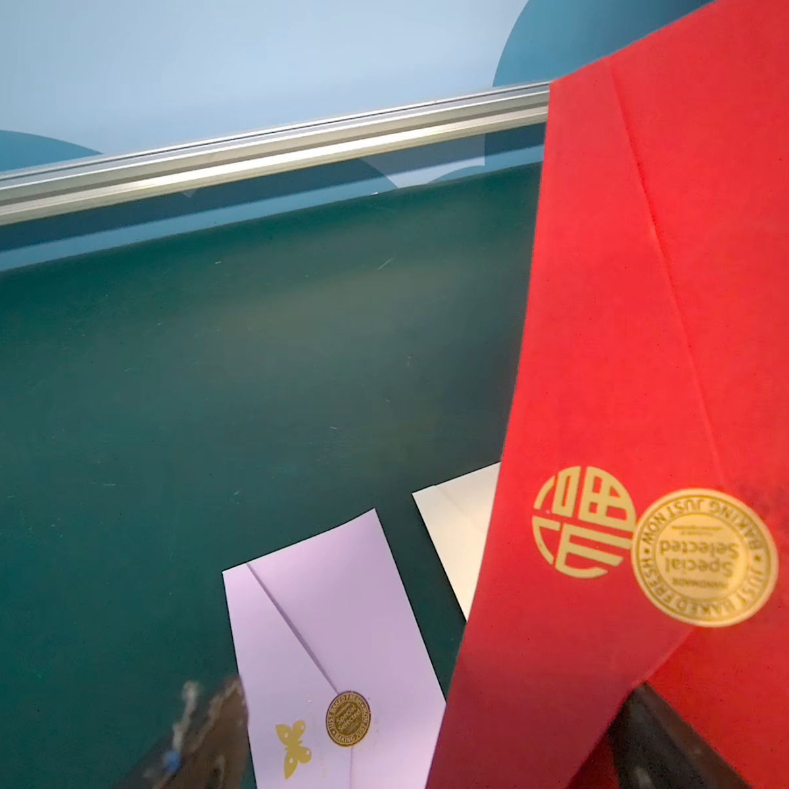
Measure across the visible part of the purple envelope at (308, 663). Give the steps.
Physical span ≈ 11.2 cm
Edge pixels: (238, 675), (425, 644)
Span in the image = √((425 − 238)² + (675 − 644)²) = 190 px
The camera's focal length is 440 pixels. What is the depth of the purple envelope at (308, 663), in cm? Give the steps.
Depth = focal length × physical span / span in the image = 440 × 11.2 / 190 = 25.9 cm
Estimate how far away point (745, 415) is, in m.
0.089
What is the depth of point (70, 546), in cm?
30.5
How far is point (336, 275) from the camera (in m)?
0.449
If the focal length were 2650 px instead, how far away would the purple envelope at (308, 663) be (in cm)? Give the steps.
Depth = focal length × physical span / span in the image = 2650 × 11.2 / 190 = 156.2 cm
